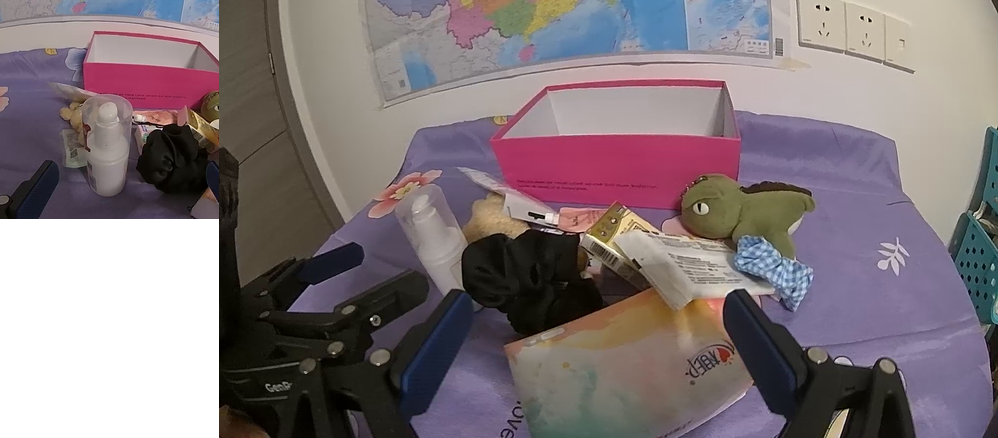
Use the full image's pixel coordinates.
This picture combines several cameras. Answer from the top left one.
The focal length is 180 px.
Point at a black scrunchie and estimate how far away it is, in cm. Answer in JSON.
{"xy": [172, 159], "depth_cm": 18.1}
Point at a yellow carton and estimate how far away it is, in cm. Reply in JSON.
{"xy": [199, 126], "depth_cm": 25.5}
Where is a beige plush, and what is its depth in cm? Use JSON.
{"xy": [74, 115], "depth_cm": 27.9}
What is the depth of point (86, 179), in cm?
21.2
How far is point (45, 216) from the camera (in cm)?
16.0
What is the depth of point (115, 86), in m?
0.314
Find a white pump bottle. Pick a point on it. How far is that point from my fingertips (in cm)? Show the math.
Where the fingertips would meet: pixel (132, 156), depth ≈ 13.1 cm
White pump bottle: pixel (107, 153), depth ≈ 15.6 cm
Forward = object depth − fingertip depth = 15.6 − 13.1 = 2.5 cm
Right of the fingertips ≈ -2.2 cm
Down from the fingertips ≈ 0.4 cm
Straight-line distance = √(forward² + right² + down²) = √(2.5² + (-2.2)² + 0.4²) = 3.4 cm
